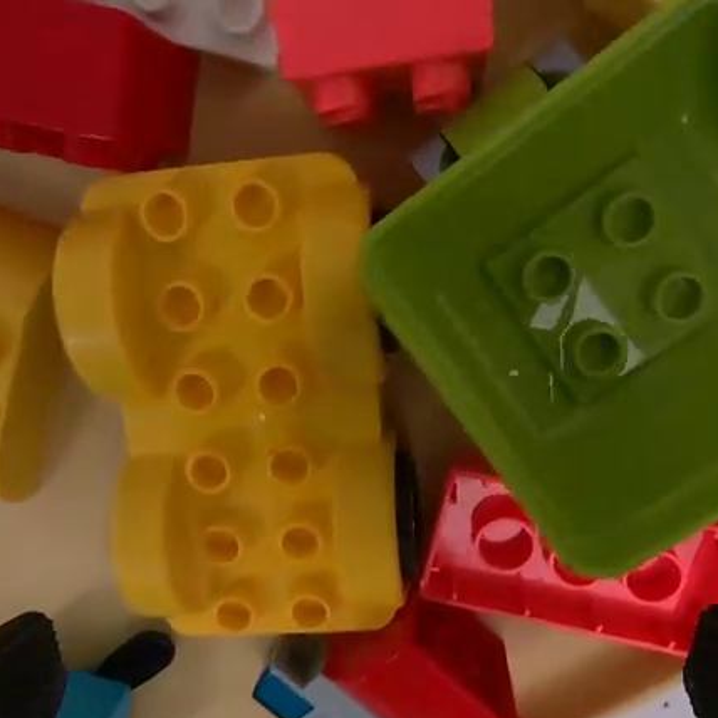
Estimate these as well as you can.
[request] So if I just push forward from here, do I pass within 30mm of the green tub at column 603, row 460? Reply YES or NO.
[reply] NO.
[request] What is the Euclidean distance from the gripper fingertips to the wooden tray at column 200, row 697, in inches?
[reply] Measured from the fingertips, the wooden tray at column 200, row 697 is 4.0in away.
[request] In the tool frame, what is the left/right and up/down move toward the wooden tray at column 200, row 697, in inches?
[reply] The alignment correction needed for the wooden tray at column 200, row 697 in the gripper's own frame is 1.8in left and 2.9in down.
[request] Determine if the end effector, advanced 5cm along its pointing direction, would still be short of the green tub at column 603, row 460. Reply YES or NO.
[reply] NO.
